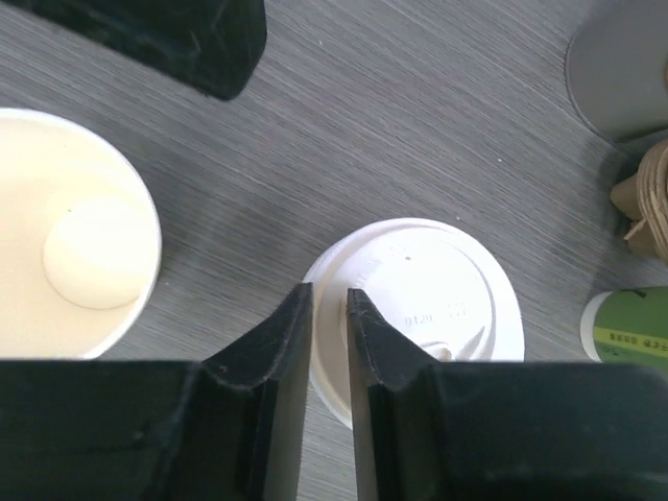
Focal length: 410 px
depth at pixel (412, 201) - 28 cm.
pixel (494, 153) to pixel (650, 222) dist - 12 cm.
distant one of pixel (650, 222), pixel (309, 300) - Pixel (650, 222).
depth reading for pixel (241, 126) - 26 cm.
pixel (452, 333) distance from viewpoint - 15 cm.
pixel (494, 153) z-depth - 30 cm.
